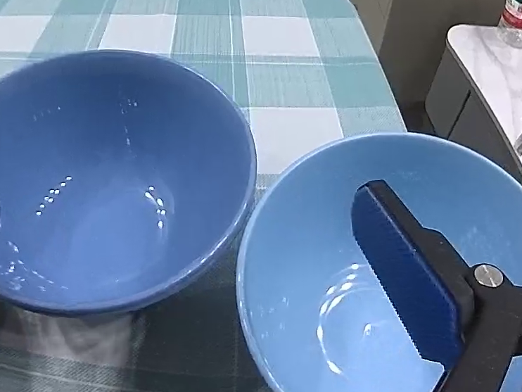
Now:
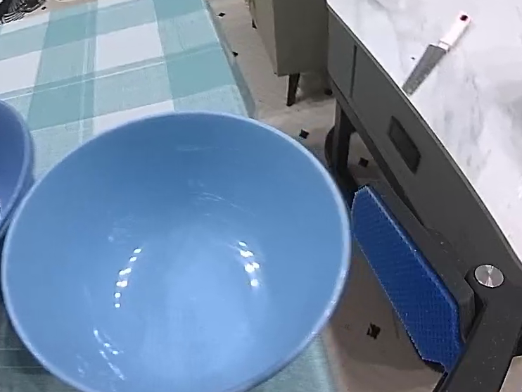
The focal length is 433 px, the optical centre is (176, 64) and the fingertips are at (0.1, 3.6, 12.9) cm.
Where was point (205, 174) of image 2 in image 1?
[426, 208]
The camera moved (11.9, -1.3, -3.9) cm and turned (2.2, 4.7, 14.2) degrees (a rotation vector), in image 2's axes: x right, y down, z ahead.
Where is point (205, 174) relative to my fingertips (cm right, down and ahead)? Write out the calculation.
In image 1: (426, 208)
Lens distortion: too large to triangulate
Estimated depth ≈ 25.6 cm
Right of the camera ≈ 1.8 cm
Down from the camera ≈ 6.7 cm
From the fingertips = (right, down, depth) − fingertips = (1.8, 6.7, 25.6) − (0.1, 3.6, 12.9) = (1.7, 3.1, 12.7) cm
Between the fingers? no
